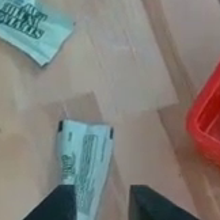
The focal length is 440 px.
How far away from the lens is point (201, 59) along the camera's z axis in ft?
0.850

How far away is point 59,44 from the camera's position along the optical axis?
25.4cm

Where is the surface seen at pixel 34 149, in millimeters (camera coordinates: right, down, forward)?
(-41, 22, 237)

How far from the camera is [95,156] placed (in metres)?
0.235

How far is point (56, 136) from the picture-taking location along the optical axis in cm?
24.0

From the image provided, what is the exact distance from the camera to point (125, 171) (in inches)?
9.29

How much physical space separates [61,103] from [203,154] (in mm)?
81

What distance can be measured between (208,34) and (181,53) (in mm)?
20

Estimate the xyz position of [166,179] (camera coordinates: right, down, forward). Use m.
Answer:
(0.029, 0.037, 0.236)

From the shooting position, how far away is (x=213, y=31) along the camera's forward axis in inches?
10.43

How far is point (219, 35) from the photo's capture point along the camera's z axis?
26.4 centimetres

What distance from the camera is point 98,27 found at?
0.262 meters

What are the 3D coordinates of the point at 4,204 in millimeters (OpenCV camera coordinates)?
(-56, 50, 227)

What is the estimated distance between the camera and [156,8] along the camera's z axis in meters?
0.268

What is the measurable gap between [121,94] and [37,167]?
62 millimetres

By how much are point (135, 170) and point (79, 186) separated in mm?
31
